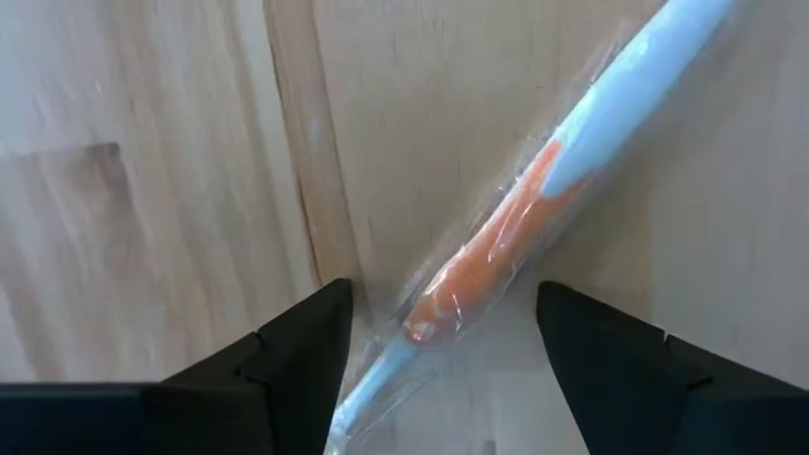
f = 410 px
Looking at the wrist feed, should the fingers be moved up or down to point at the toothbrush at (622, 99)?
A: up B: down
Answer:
A
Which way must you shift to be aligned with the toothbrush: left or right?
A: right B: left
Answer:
A
